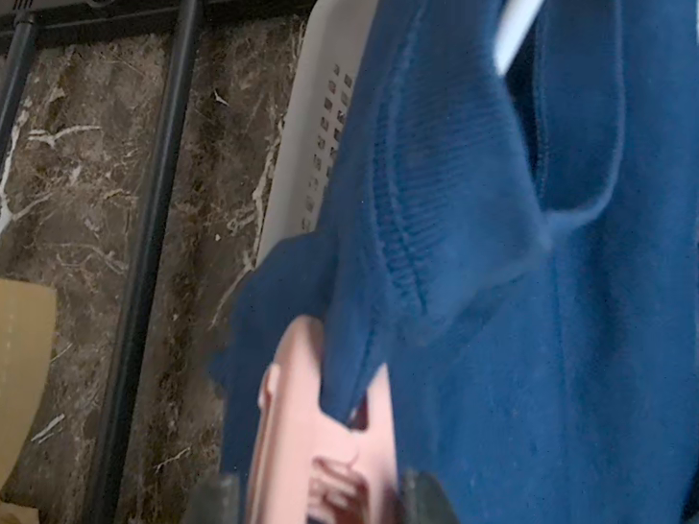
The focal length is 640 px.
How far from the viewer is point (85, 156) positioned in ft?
1.600

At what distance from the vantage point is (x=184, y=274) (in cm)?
43.7

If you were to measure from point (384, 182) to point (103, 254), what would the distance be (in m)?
0.411

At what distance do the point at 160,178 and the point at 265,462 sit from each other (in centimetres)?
35.6

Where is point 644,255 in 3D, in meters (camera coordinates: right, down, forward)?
(0.087, -0.003, 0.199)

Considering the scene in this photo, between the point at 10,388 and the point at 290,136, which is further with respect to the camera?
the point at 290,136

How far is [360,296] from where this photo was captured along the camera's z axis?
0.320ft

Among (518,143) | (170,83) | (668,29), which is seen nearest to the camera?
(518,143)

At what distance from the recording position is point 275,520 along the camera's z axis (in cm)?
8.8

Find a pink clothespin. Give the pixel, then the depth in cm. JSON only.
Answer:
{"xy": [290, 411], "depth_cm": 9.9}

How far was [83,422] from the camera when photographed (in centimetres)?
43.1

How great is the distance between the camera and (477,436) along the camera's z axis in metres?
0.193

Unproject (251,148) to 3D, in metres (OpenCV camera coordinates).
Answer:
(-0.070, -0.077, 0.447)

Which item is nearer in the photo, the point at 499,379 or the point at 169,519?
the point at 499,379

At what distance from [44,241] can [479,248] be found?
0.459 meters

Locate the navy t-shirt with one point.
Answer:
(549, 263)

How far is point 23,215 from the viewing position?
1.609ft

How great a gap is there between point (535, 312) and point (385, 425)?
0.352 ft

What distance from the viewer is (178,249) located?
44.3cm
